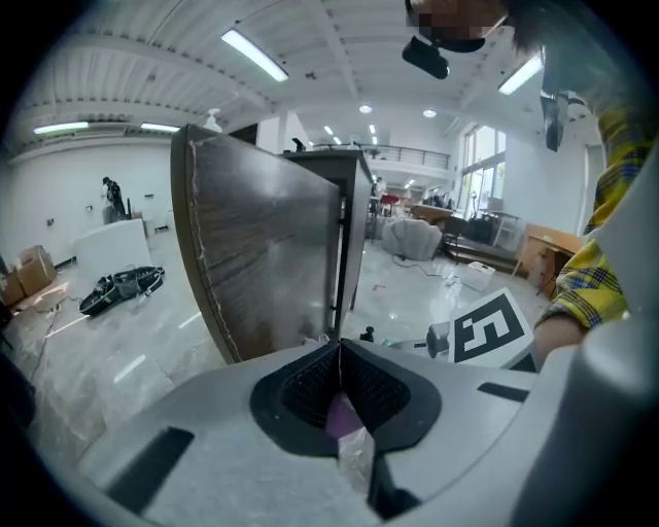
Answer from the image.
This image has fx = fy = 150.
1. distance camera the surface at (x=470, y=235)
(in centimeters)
approximately 299.0 cm
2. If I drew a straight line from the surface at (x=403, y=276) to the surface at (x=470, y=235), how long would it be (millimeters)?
approximately 2940 mm
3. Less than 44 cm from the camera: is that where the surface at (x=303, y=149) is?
nope
